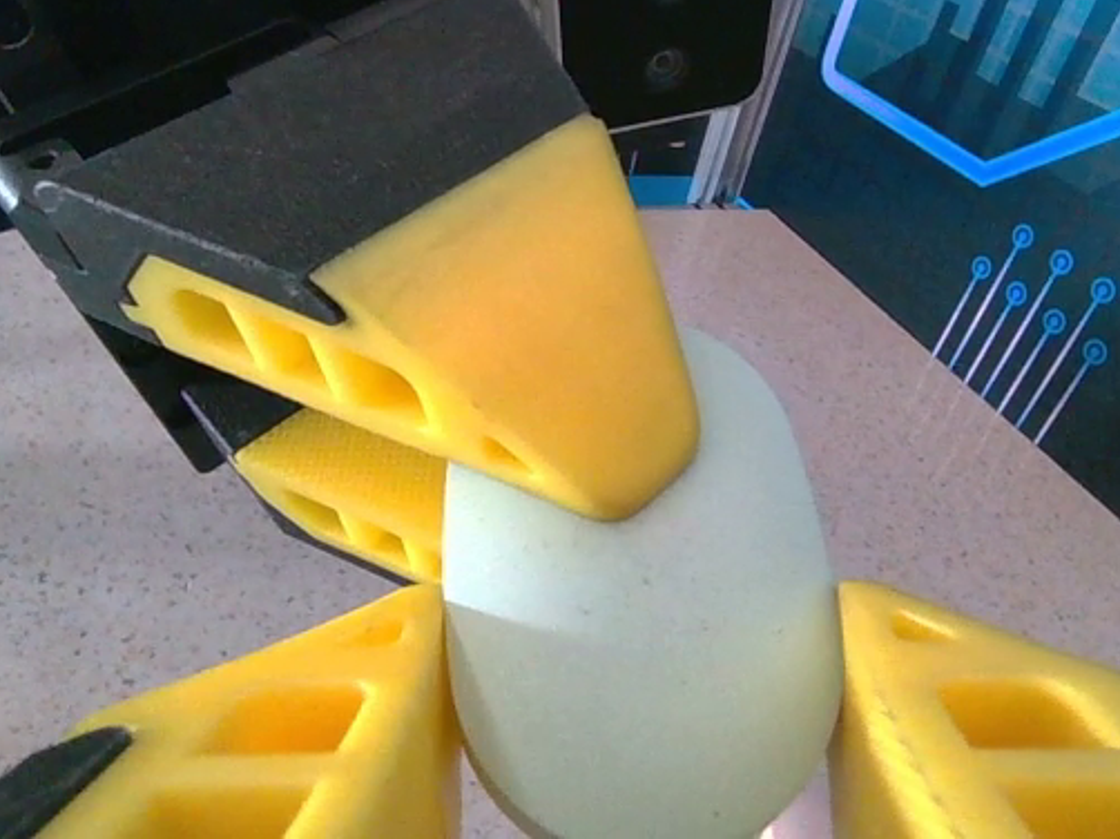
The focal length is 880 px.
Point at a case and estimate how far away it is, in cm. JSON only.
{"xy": [663, 641], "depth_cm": 8.3}
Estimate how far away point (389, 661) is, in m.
0.074
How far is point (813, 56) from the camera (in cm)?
83.5
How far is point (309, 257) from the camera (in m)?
0.080
